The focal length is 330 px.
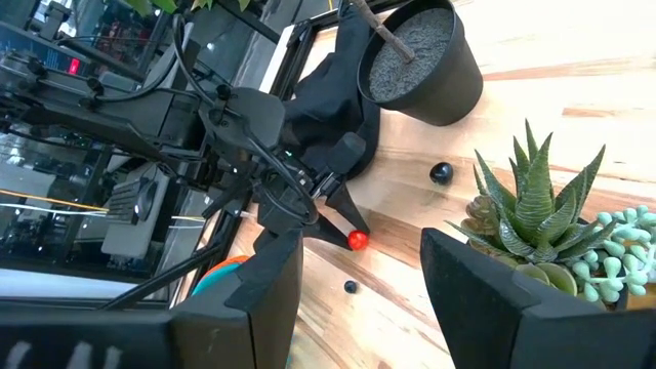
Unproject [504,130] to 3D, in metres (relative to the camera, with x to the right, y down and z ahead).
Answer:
(0.173, -0.056, 0.336)

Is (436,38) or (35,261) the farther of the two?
(35,261)

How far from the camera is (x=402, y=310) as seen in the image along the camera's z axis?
35.3 centimetres

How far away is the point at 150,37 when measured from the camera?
3235 mm

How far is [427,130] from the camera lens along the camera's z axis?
1.336 ft

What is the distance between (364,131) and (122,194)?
1.195 metres

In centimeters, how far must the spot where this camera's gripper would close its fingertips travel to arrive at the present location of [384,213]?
31.0

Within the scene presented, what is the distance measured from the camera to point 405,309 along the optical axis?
0.350 metres

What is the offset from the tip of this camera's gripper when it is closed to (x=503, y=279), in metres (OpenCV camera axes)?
(0.025, 0.001, -0.040)

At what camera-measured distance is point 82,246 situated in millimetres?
3249

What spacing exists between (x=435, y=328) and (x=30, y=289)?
11.039 ft

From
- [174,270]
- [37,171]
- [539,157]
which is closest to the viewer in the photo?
[539,157]

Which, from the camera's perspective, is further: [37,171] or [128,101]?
[37,171]

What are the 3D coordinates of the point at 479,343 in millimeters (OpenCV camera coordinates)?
(31, 34, 71)

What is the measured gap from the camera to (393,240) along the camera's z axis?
39.2 cm

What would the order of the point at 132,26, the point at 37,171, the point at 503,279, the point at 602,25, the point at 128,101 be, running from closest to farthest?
the point at 503,279 → the point at 602,25 → the point at 128,101 → the point at 37,171 → the point at 132,26

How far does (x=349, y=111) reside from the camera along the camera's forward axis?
0.487 meters

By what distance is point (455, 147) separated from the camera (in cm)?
37.2

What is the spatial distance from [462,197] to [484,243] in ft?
0.434

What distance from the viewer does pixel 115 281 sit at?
325.5 centimetres

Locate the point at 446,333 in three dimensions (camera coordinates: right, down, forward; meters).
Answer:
(0.030, 0.039, 0.087)

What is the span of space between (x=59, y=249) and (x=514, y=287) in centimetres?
411.3

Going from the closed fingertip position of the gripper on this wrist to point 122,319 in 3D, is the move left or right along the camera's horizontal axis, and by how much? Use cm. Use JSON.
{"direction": "left", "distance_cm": 3.3}

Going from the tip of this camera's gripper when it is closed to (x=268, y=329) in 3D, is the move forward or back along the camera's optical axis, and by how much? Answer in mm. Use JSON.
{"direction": "back", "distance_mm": 40}

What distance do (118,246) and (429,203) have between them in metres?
1.221

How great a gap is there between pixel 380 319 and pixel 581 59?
0.325 meters

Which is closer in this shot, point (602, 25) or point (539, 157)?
point (539, 157)
